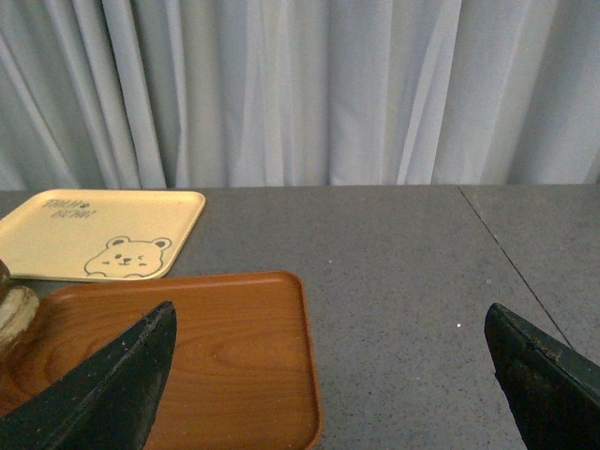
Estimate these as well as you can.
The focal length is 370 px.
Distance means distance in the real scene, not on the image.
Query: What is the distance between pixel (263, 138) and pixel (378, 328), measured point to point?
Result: The distance is about 0.38 m.
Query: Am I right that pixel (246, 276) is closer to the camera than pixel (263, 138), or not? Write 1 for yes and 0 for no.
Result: 1
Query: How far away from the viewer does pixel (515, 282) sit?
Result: Approximately 0.47 m.
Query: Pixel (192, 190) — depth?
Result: Depth: 0.69 m.
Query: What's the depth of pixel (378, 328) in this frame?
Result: Estimated at 0.41 m.
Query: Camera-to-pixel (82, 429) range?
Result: I'd say 0.06 m.
